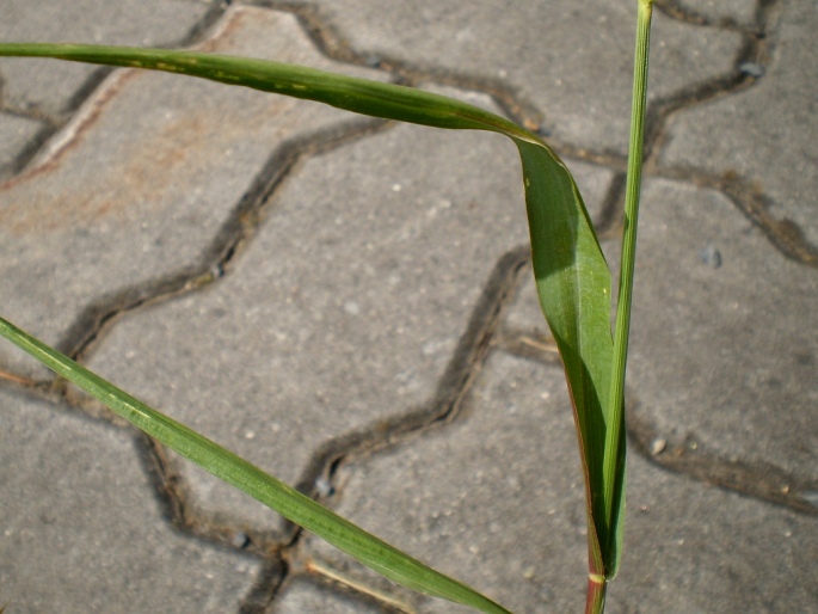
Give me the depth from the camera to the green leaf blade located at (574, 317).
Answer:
Maybe 15.9 inches.
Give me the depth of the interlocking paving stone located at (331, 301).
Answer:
Maybe 24.8 inches.
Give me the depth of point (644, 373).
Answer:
Maybe 23.5 inches.
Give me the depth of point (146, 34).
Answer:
Maybe 29.8 inches.
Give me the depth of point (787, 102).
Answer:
Maybe 27.5 inches.
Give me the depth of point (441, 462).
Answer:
Maybe 22.6 inches.
